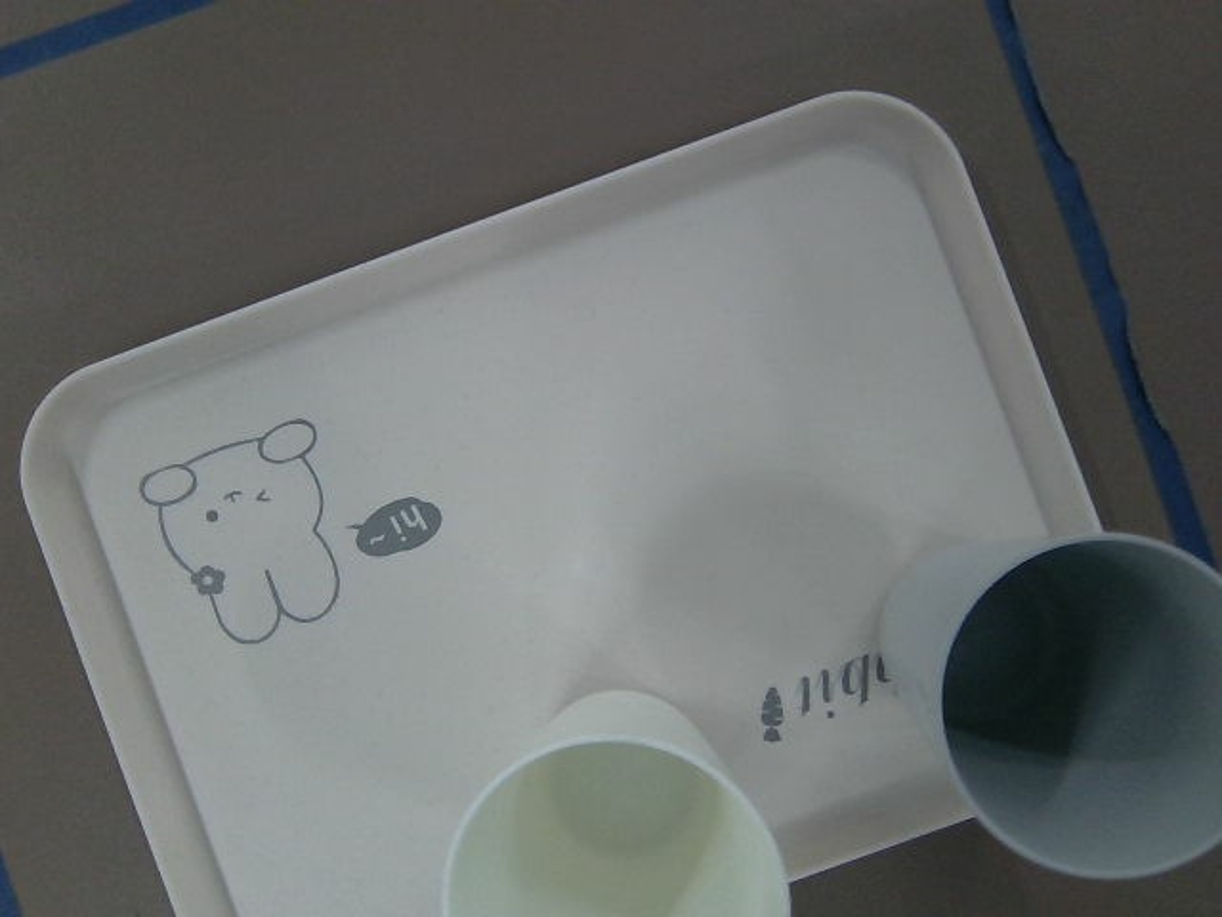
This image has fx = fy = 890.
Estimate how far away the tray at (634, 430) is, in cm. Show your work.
True span ≈ 30.9 cm
Edge pixels: (115, 742), (1050, 399)
Apparent span = √((1050 - 115)² + (742 - 399)²) = 996 px
Depth = focal length × true span / apparent span = 890 × 30.9 / 996 = 27.6 cm
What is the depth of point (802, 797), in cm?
28.0
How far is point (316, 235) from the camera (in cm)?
28.6
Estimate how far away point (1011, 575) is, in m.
0.27
